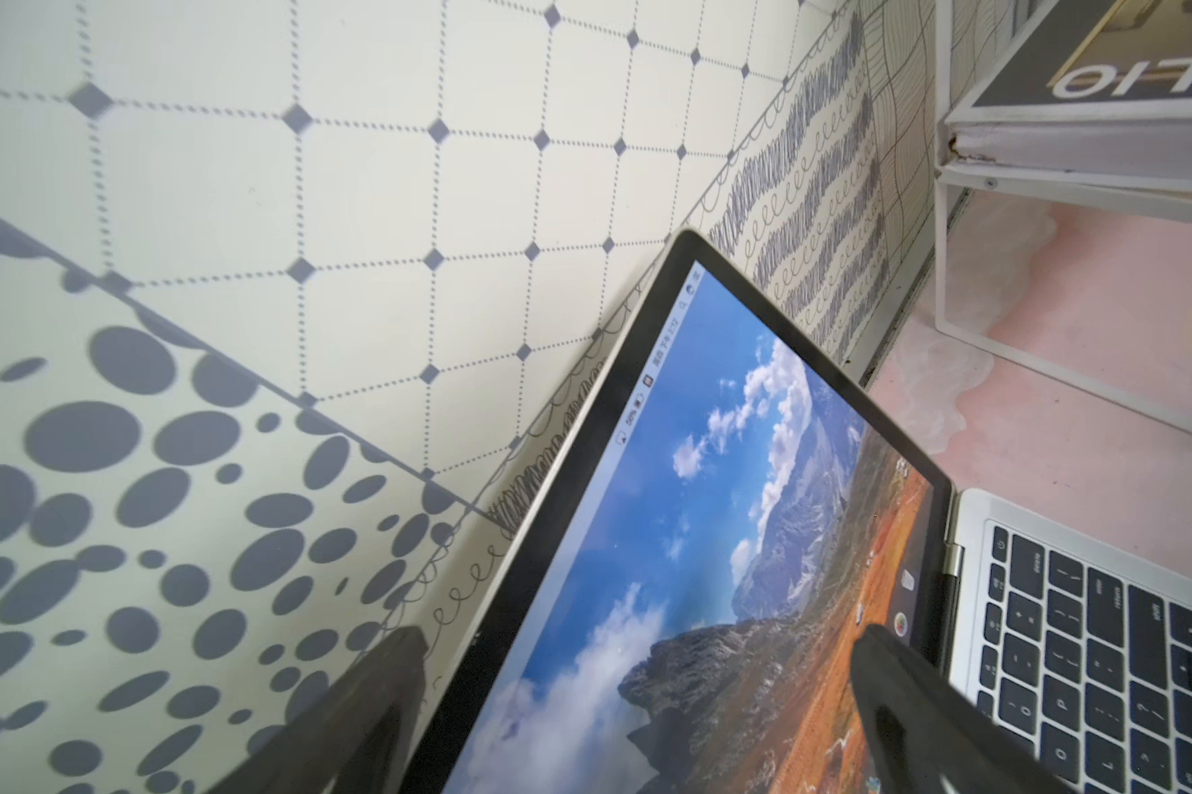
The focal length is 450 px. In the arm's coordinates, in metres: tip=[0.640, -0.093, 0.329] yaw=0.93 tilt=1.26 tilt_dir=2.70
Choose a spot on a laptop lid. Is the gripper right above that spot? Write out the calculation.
Laptop lid: pixel (739, 517)
Going straight down, the gripper lands at: (801, 728)
Error right in the picture: about 0.005 m, after correcting for the viewing angle (in raw pixels, the point is left of the landing spot)
Error up in the picture: about 0.055 m
Picture right, in the arm's axes = (cos(yaw), sin(yaw)) = (cos(0.93), sin(0.93)) = (0.598, 0.802)
Picture up, in the arm's axes = (-sin(yaw), cos(yaw)) = (-0.802, 0.598)
Move = error right * picture right + error up * picture up = 0.005 * (0.598, 0.802) + 0.055 * (-0.802, 0.598) = (-0.041, 0.037) m
Goal = tip + move = (0.640, -0.093) + (-0.041, 0.037) = (0.599, -0.056) m
Distance to move = sqrt((-0.041)^2 + 0.037^2) = 0.055 m
Lined up (within 0.02 m)? 0.055 >= 0.02, so no
